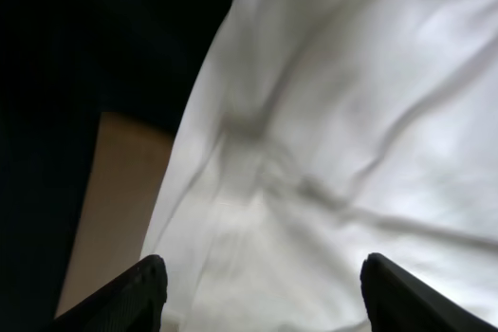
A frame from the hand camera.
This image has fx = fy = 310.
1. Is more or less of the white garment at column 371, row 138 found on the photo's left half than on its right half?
less
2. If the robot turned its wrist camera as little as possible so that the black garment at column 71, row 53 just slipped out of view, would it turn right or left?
right
